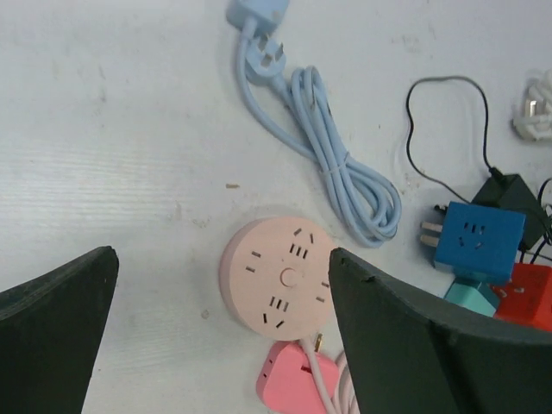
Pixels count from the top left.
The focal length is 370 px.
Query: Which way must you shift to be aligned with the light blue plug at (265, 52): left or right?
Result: right
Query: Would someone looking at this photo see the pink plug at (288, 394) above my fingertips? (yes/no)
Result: no
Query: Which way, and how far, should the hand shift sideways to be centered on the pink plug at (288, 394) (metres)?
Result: right: 0.051
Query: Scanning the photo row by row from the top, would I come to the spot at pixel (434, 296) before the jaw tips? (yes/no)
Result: no
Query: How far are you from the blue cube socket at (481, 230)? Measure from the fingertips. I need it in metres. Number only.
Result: 0.290
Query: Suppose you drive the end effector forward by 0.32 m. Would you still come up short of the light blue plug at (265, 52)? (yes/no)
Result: no
